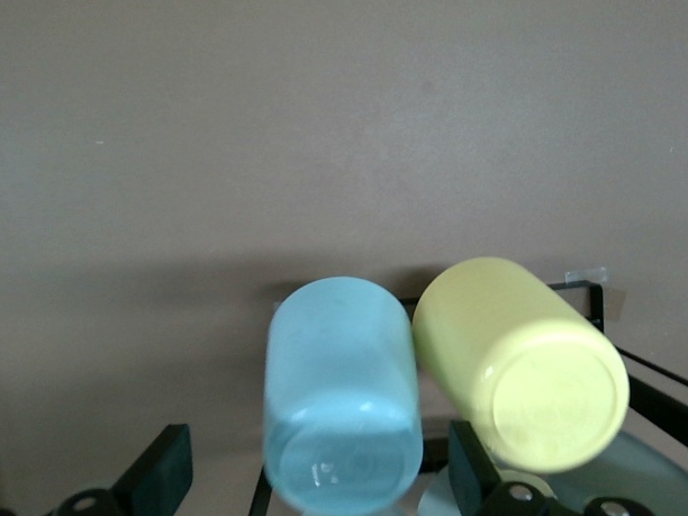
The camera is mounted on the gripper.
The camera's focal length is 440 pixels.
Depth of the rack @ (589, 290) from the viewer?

311 millimeters

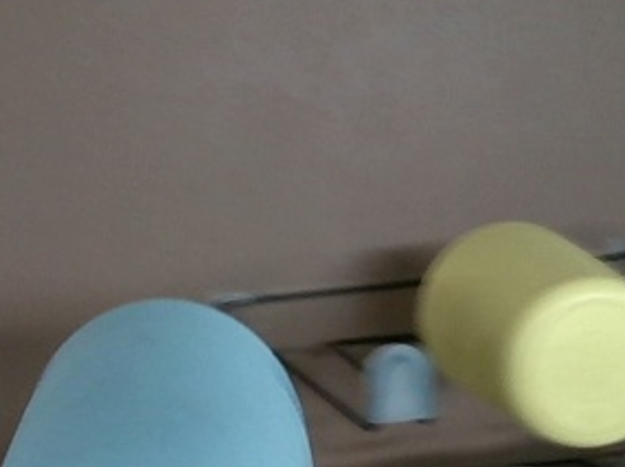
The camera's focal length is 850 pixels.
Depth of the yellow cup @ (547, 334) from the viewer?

285 millimeters

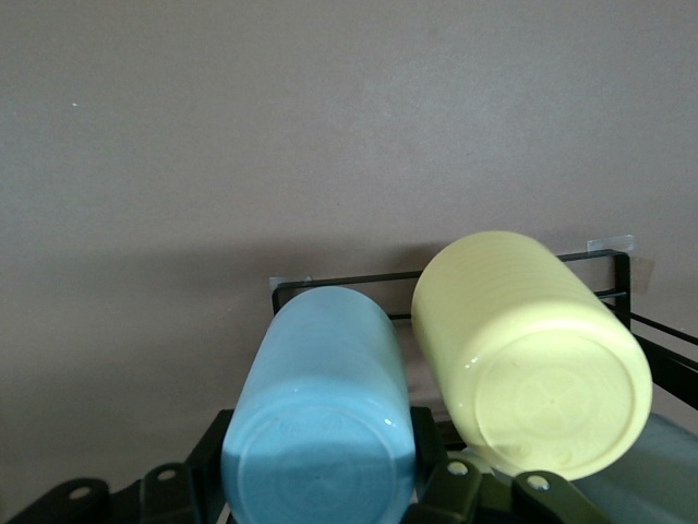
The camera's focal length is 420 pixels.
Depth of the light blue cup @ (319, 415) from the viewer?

125 millimeters

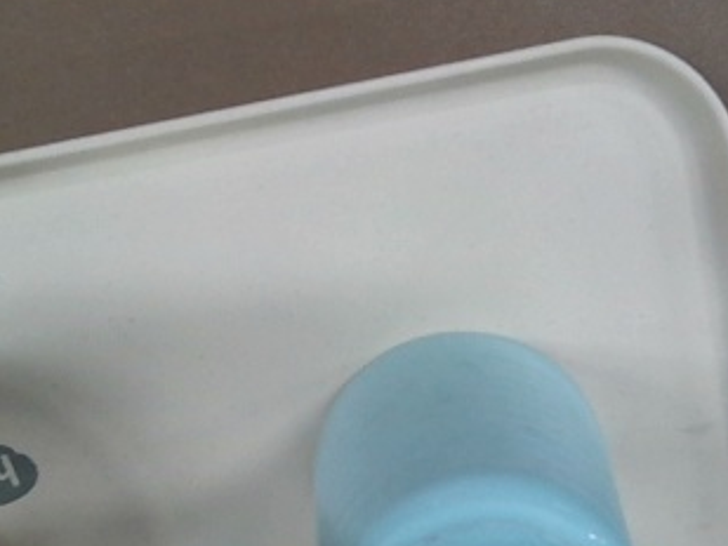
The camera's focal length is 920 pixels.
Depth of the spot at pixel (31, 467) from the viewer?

238 millimeters

